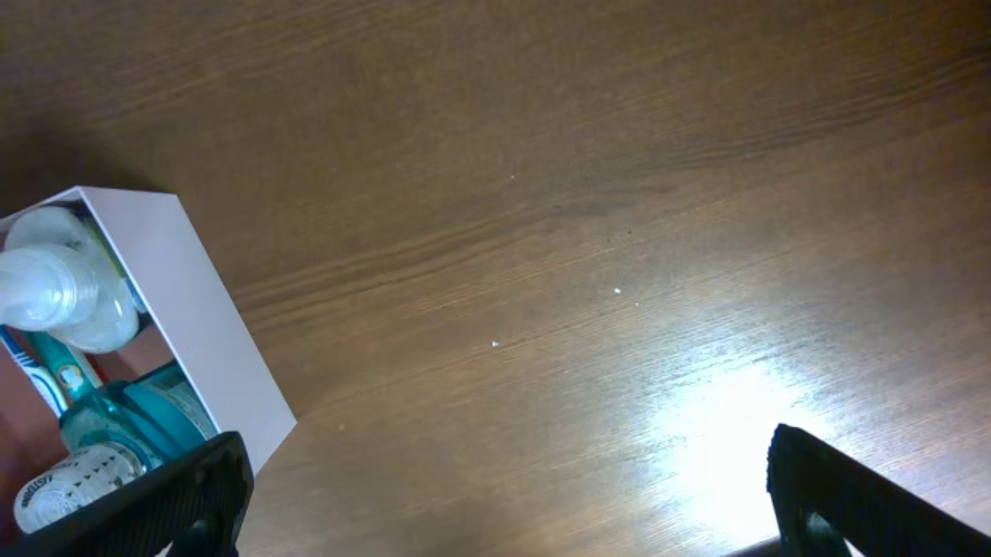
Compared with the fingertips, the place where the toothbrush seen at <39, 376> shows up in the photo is higher.
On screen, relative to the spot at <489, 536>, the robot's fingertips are higher.
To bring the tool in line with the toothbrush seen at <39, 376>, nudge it left.
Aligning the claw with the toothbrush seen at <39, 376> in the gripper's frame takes 0.314 m to the left and 0.135 m down.
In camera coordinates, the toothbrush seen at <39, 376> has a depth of 0.344 m.
